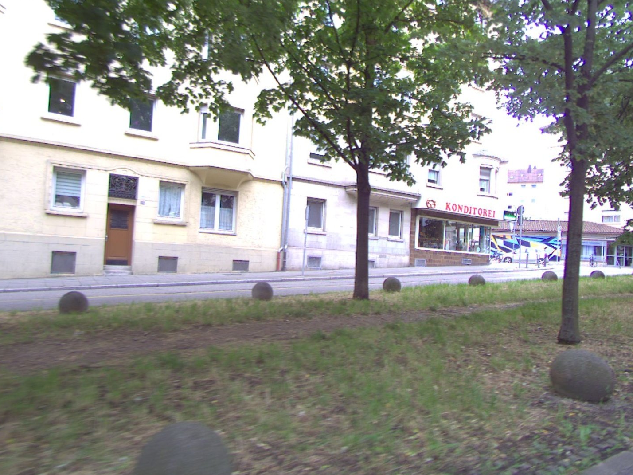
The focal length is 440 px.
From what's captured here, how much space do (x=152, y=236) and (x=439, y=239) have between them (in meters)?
17.1

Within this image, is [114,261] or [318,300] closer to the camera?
[318,300]

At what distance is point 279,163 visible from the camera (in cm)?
2046

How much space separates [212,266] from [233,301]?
10237 millimetres

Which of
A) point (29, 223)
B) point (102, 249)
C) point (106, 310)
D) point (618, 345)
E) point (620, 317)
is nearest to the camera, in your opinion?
point (618, 345)

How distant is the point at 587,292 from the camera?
1066 centimetres

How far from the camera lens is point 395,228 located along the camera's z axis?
82.5 ft

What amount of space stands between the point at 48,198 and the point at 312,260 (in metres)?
11.7

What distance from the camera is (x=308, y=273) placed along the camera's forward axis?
60.6 ft

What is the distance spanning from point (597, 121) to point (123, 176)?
15.5m

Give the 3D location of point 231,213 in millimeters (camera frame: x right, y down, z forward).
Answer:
(-3832, -1030, 19402)

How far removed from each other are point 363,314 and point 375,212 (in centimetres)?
1652

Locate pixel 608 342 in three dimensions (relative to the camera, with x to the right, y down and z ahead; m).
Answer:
(3.93, 1.36, 6.13)

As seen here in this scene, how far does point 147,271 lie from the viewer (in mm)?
17042

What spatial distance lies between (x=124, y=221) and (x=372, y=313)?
1260cm

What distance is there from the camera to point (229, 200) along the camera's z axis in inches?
935

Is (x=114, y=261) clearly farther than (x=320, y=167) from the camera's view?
No

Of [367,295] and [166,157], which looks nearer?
[367,295]

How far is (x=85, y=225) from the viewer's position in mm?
15830

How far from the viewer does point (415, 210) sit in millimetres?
25577

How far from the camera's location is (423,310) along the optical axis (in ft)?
28.0

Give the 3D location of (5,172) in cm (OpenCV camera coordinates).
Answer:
(-1073, -215, 1440)

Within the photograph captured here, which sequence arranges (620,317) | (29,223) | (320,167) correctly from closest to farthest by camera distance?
(620,317), (29,223), (320,167)
